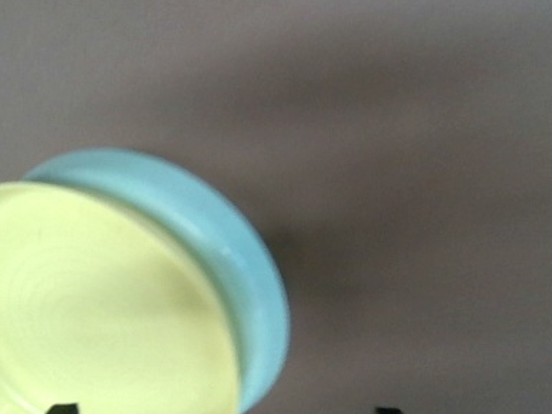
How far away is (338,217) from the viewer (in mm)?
270

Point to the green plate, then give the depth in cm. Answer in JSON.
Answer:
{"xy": [236, 249], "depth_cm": 26.1}

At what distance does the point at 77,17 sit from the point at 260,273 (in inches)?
5.99

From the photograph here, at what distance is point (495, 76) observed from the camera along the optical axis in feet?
0.757

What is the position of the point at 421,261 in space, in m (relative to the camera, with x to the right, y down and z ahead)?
(0.070, 0.027, 0.267)

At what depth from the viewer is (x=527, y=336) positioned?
0.267 metres

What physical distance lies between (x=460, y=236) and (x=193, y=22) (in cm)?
15.8

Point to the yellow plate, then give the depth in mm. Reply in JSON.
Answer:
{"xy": [79, 327], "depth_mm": 265}

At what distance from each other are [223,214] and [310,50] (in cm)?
8.6

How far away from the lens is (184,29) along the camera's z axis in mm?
256

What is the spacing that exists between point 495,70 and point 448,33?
0.025 metres

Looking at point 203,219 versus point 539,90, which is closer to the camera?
point 539,90

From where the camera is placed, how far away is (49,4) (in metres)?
0.268

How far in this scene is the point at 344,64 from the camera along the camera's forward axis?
0.245m

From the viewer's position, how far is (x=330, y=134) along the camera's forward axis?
0.257 m

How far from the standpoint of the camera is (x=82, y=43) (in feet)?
0.889

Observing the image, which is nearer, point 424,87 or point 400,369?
point 424,87

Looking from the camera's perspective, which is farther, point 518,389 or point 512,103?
point 518,389

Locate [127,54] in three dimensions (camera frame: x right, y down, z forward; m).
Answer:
(-0.072, -0.073, 0.267)
